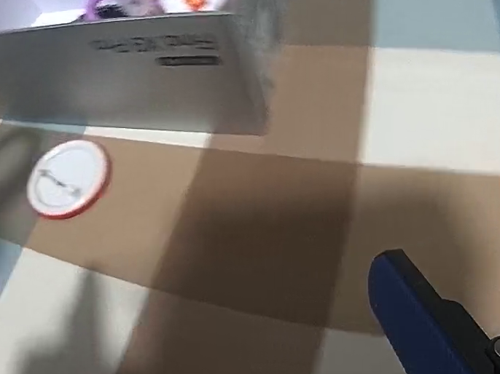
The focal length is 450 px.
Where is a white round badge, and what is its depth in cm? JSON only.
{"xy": [68, 179], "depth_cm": 19.3}
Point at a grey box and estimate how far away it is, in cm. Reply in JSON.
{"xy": [173, 70], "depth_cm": 16.3}
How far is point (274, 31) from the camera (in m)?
0.189
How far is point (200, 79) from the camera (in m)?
0.163
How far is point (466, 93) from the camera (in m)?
0.157
